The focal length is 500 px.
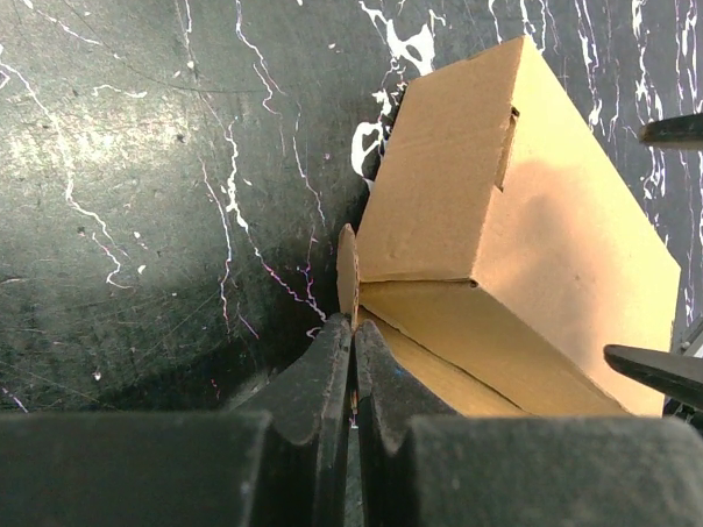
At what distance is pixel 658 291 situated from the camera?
0.781ft

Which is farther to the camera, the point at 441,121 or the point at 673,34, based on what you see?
the point at 673,34

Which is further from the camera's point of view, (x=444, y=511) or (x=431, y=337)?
(x=431, y=337)

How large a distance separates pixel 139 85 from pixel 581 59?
26.5 centimetres

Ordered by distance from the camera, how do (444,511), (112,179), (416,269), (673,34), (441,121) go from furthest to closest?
(673,34), (441,121), (416,269), (112,179), (444,511)

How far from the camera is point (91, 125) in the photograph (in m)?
0.127

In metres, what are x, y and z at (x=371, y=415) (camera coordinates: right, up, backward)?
(0.003, -0.024, -0.079)

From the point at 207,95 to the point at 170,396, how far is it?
0.285 ft

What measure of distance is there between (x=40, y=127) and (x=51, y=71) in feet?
0.046

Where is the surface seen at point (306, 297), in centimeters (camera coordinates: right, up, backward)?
(-1.5, -1.1, -17.2)

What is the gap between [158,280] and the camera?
14.0cm

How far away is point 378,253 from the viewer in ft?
0.548

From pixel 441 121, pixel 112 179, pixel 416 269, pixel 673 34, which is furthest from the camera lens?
pixel 673 34

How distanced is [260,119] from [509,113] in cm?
7.8

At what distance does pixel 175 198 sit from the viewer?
142mm

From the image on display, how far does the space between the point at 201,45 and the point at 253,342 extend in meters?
0.090

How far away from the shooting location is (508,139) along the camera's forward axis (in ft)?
0.501

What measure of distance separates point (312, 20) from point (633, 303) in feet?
0.575

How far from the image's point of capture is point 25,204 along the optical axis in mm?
119

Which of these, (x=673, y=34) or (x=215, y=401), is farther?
(x=673, y=34)

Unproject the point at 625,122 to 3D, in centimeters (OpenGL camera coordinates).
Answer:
(19.0, 9.8, -34.4)

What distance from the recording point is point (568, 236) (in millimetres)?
178

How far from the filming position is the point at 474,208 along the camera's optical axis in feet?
0.481
